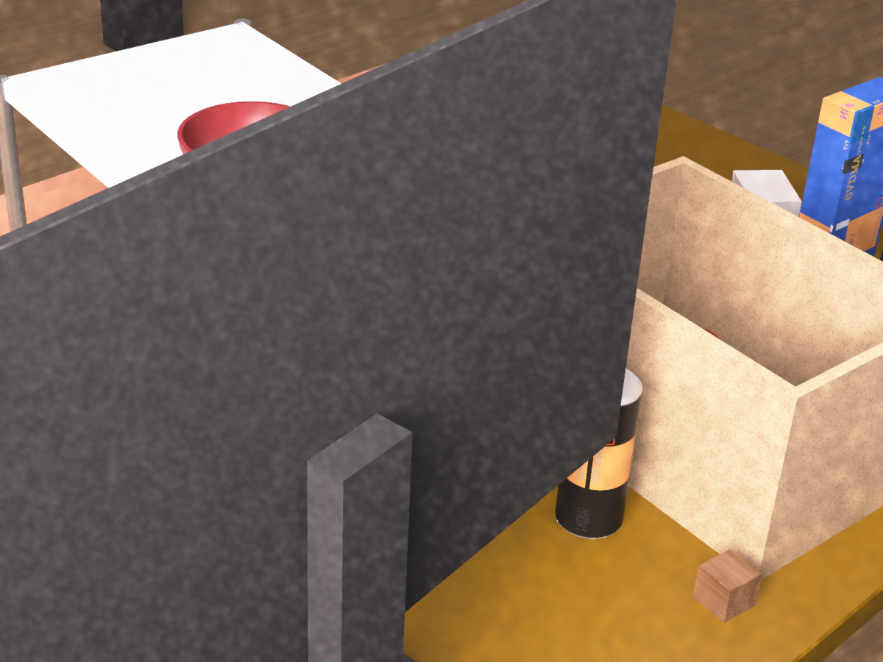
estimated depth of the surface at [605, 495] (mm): 1130
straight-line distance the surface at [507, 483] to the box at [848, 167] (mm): 611
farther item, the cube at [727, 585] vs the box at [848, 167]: box
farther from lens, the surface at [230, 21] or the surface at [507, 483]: surface at [230, 21]
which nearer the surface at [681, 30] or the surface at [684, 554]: surface at [684, 554]
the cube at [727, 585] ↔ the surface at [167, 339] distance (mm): 558
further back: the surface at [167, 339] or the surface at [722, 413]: surface at [722, 413]
